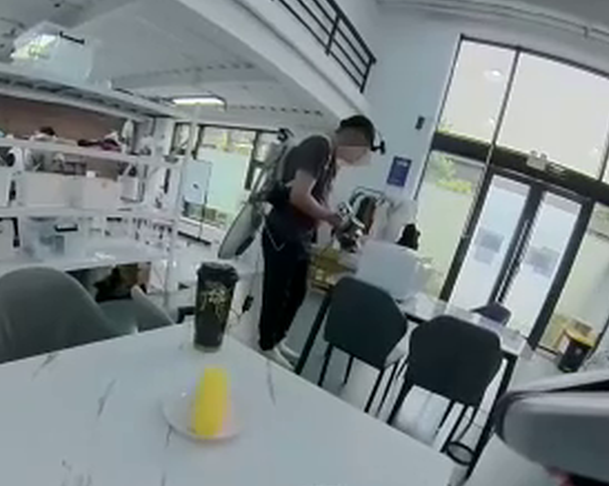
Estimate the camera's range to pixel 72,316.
83.1 centimetres
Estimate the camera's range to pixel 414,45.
512.1 centimetres
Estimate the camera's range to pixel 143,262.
286.7 centimetres
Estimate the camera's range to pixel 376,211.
503.0 centimetres
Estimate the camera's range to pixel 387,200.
503.0 centimetres
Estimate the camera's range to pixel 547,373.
349.9 centimetres
